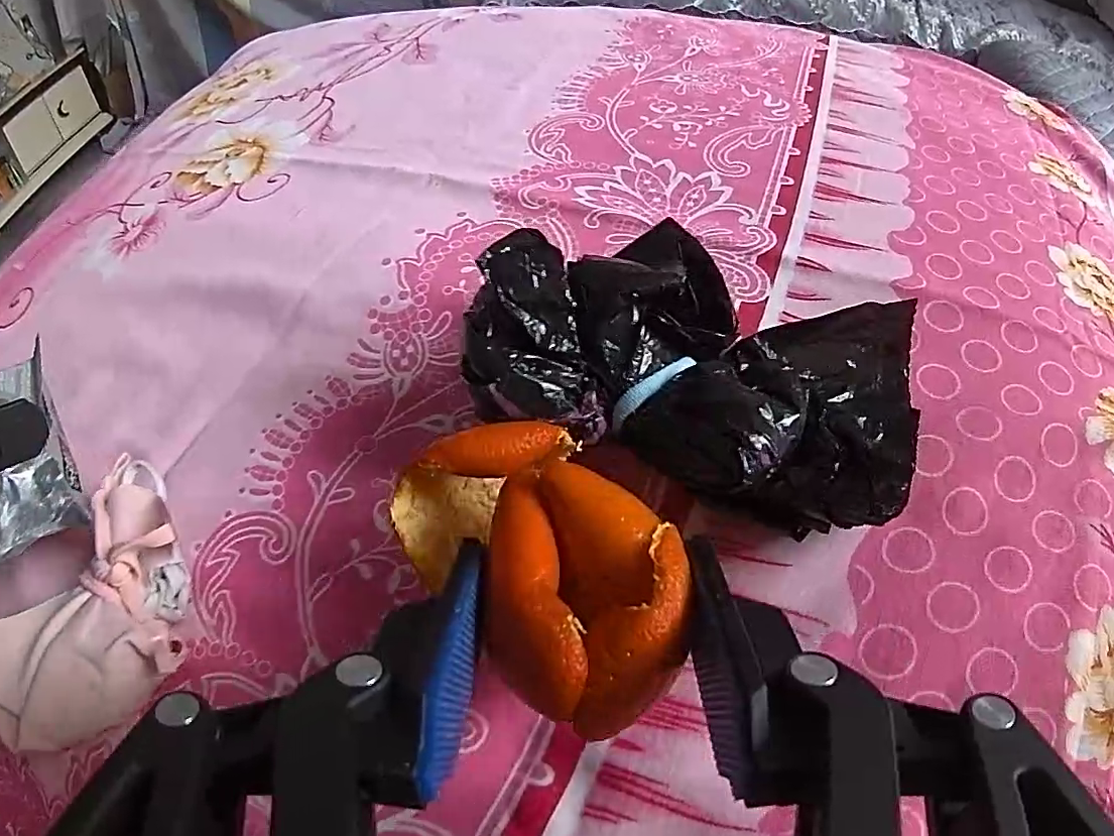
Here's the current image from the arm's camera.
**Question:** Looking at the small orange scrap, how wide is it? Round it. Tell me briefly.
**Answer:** I'd put it at 4 centimetres.

